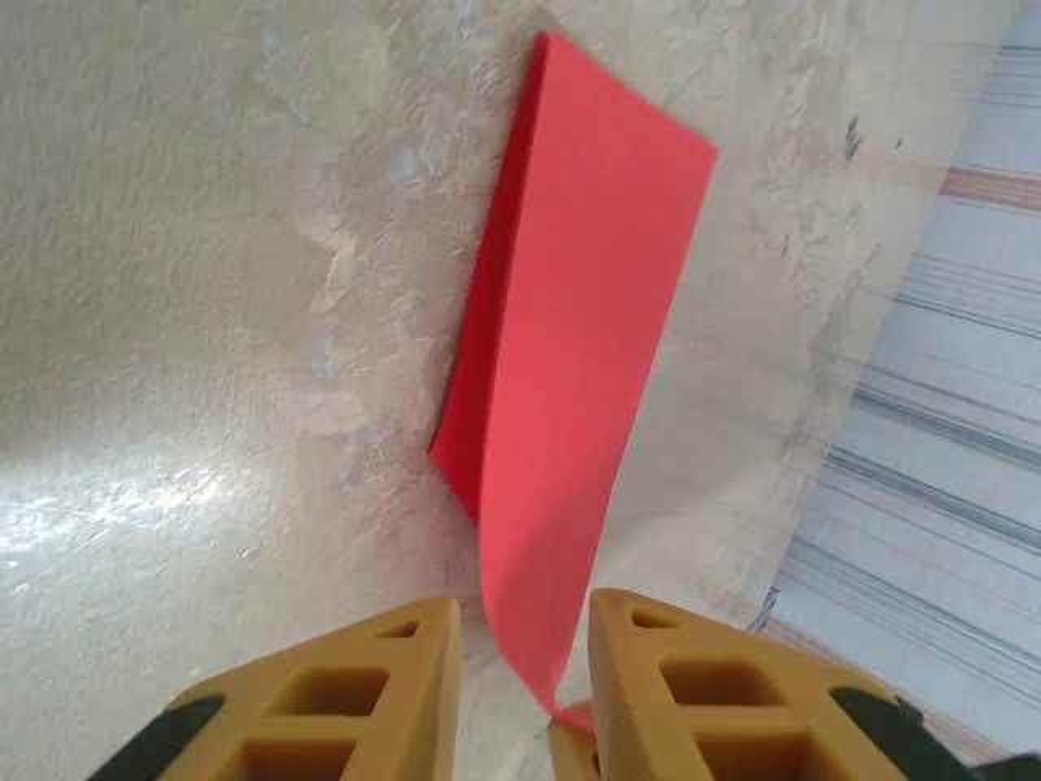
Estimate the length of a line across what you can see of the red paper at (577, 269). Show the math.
Actual span: about 14.8 cm
Edges: (484, 599), (628, 90)
Apparent span = sqrt((628 - 484)^2 + (599 - 90)^2) = 529 px
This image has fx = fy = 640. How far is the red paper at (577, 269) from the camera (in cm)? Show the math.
Distance from the camera = focal length * actual span / apparent span = 640 * 14.8 / 529 = 17.9 cm
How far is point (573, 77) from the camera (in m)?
0.144
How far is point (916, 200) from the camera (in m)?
0.506
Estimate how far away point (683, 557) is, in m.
0.374
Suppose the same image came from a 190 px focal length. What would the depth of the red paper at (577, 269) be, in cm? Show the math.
Distance from the camera = focal length * actual span / apparent span = 190 * 14.8 / 529 = 5.3 cm
